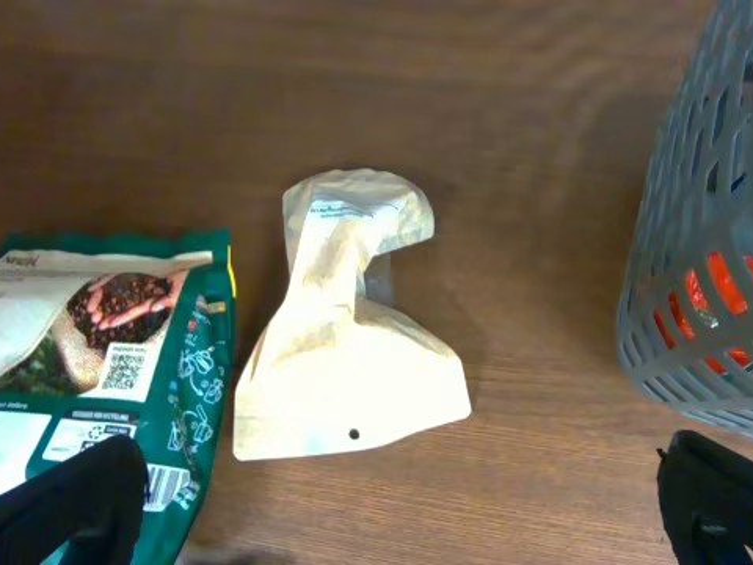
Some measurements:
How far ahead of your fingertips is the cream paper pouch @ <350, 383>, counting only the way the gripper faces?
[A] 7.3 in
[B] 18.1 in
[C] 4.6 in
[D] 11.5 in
[A]
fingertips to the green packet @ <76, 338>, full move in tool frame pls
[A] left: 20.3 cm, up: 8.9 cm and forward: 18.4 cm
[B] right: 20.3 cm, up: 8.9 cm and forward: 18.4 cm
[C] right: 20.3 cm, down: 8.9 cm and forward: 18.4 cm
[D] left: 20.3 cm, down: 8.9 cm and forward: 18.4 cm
[D]
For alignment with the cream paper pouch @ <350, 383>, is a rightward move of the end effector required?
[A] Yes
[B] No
[B]
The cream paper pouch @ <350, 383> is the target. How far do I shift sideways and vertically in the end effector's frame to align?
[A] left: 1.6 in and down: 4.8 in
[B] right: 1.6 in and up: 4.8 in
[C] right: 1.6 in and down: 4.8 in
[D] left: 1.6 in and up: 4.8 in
[A]
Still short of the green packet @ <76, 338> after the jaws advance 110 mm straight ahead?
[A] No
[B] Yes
[B]
